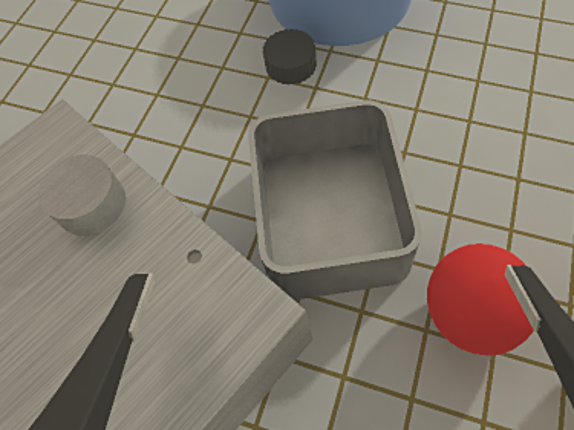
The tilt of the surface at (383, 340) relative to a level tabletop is 0 deg.
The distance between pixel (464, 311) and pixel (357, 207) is 7.8 centimetres.
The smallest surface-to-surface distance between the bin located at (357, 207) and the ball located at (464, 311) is 0.9 centimetres.
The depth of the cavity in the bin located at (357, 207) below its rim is 3.3 centimetres.
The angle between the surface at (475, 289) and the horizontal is 22 deg.
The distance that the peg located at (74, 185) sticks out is 1.5 centimetres.
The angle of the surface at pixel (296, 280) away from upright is 0 deg.
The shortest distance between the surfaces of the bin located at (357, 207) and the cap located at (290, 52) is 4.5 centimetres.
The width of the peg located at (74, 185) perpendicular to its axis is 2.8 centimetres.
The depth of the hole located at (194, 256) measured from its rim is 0.3 centimetres.
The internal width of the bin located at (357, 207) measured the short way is 6.0 centimetres.
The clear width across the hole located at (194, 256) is 0.6 centimetres.
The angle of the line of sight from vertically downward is 26 deg.
